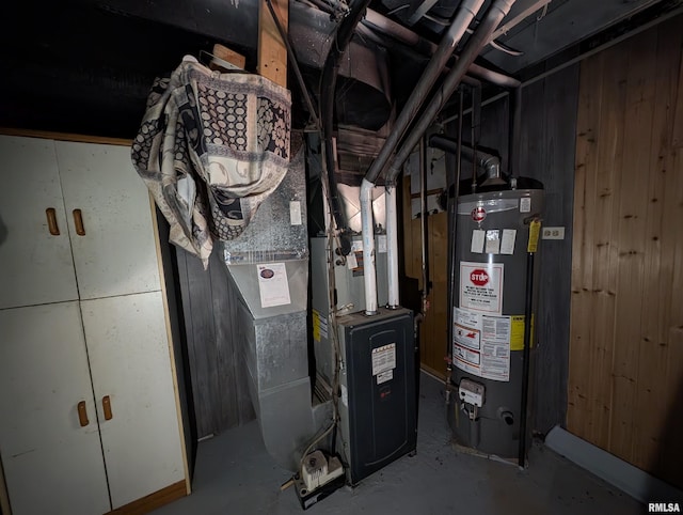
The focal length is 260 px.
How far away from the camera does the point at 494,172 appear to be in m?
1.66

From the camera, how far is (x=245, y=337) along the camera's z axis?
5.30ft

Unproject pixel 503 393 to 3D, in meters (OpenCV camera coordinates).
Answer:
(0.99, 0.83, 1.58)

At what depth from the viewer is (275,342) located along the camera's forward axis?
4.70 feet

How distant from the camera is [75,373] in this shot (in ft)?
4.17

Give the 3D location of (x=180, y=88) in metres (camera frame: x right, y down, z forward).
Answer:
(-0.58, -0.61, 0.94)

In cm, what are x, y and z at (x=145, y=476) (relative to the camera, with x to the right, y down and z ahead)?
(-108, 121, 143)

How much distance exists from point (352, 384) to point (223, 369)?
1178 mm

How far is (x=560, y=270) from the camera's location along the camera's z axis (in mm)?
1679

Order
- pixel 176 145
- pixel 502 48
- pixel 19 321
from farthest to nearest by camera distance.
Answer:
pixel 502 48, pixel 19 321, pixel 176 145

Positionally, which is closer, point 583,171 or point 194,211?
point 194,211

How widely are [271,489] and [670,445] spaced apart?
7.04 ft

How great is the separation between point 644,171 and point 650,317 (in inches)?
29.9

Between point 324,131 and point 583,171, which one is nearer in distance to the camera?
point 324,131

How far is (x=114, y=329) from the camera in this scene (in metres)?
1.35

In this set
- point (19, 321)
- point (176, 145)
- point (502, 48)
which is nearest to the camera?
point (176, 145)

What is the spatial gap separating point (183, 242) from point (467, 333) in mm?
1702

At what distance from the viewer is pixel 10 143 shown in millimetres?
1127

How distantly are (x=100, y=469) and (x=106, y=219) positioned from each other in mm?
1284

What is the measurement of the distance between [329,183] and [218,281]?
1.22 metres

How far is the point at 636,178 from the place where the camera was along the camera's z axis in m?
1.36

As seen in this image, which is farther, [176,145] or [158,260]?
[158,260]

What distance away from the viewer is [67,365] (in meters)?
1.26
